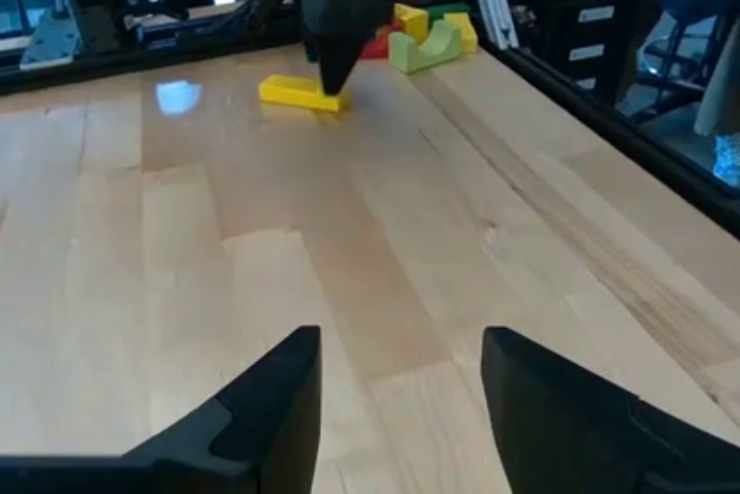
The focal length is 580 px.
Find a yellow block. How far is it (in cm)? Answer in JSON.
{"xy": [292, 91], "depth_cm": 47.9}
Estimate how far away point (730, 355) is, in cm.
26.2
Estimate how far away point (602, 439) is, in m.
0.064
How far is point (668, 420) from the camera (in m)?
0.069
